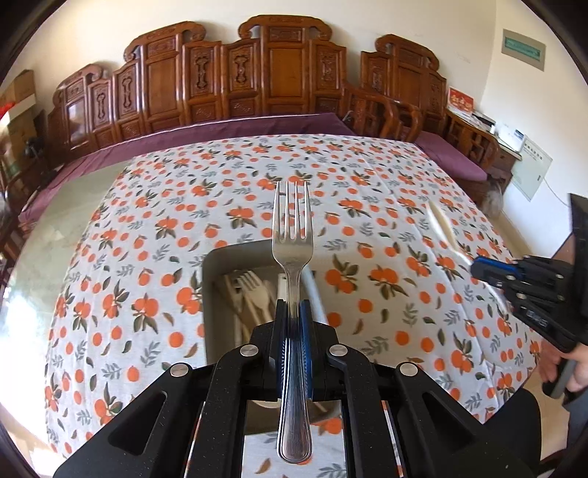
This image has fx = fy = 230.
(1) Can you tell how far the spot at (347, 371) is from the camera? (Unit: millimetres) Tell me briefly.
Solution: 67 mm from the camera.
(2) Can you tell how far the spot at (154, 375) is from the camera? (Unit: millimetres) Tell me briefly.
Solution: 204 mm from the camera.
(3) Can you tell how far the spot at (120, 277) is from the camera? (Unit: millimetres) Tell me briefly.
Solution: 285 mm from the camera.
